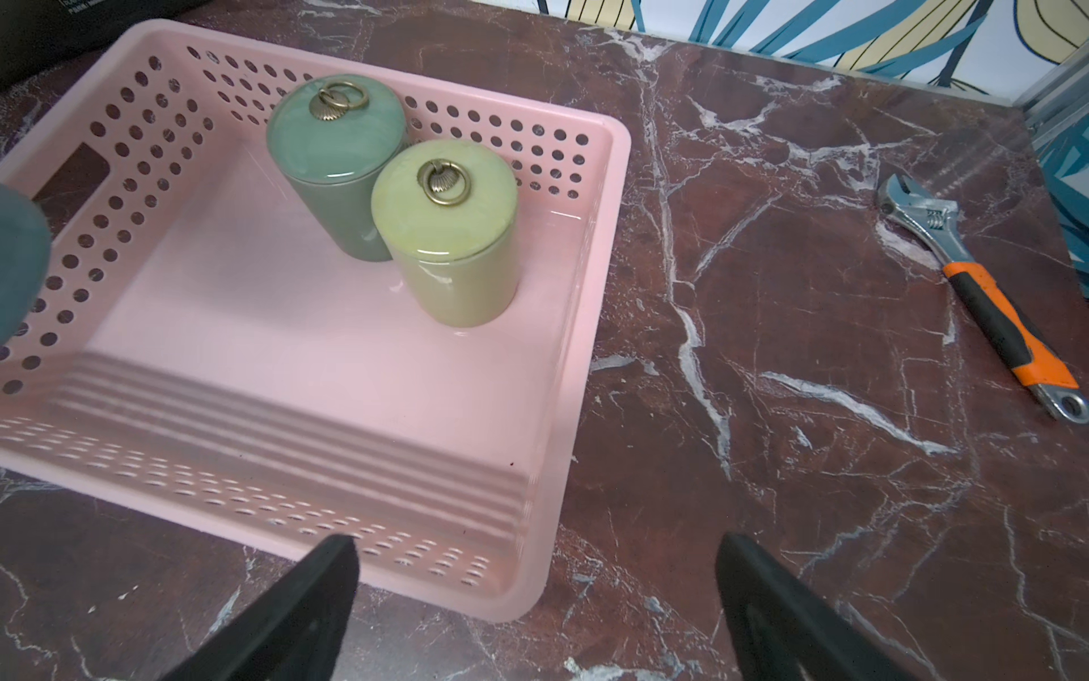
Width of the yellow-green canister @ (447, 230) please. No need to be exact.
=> 7cm
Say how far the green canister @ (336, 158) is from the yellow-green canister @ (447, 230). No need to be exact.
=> 8cm
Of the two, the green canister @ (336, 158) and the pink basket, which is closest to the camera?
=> the green canister
